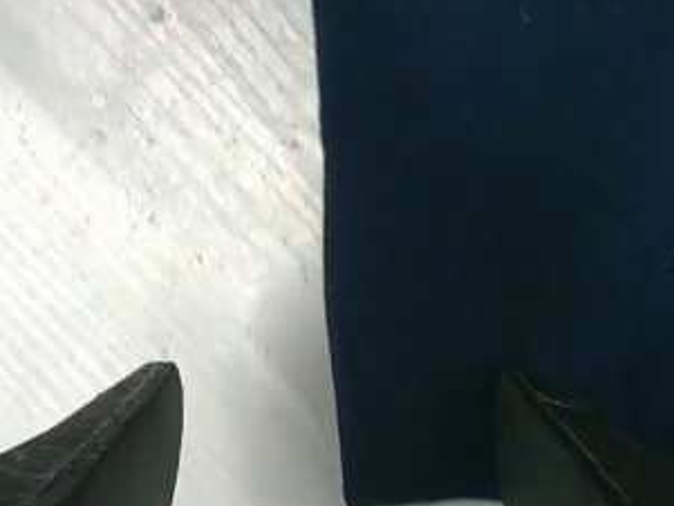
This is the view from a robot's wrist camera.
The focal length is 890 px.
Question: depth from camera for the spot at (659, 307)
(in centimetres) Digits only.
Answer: 15.8

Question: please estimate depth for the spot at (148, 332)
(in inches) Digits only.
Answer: 7.3

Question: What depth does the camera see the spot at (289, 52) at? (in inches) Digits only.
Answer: 6.7

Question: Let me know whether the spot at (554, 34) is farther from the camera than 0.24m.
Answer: no

